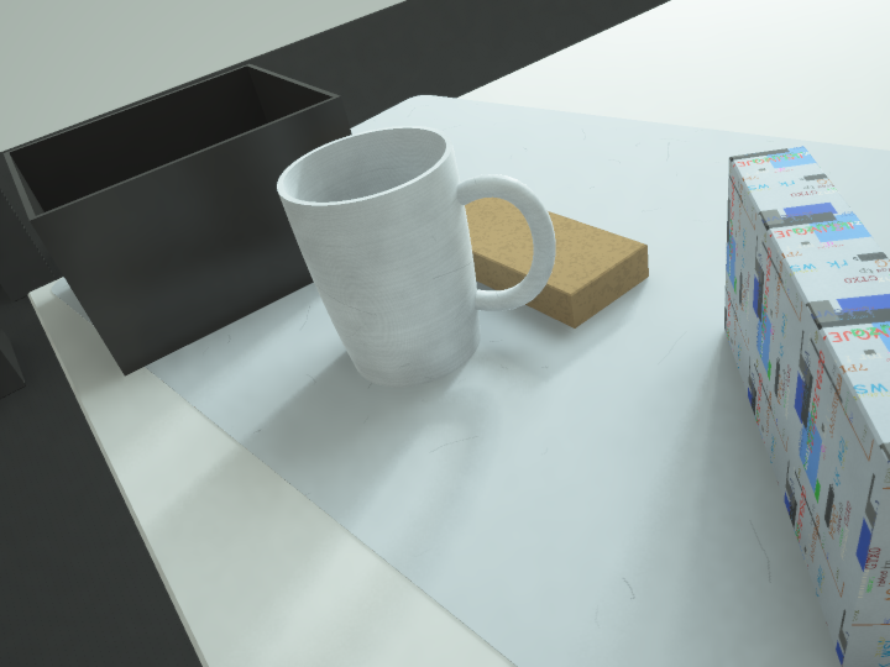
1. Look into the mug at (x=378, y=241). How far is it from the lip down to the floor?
roughly 9.5 cm
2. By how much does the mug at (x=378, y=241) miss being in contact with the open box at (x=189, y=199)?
roughly 6.7 cm
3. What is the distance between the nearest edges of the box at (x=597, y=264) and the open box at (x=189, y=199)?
roughly 3.5 cm
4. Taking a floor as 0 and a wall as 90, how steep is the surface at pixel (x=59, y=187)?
roughly 90 deg
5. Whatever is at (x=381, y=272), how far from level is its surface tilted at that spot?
roughly 88 deg
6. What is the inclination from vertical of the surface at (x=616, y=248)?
roughly 90 deg
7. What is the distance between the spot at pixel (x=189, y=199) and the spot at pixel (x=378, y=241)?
roughly 14.7 cm
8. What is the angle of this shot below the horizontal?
roughly 35 deg
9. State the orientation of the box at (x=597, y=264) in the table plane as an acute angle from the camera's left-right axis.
roughly 52 deg
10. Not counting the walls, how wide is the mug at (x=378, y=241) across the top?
roughly 7.3 cm
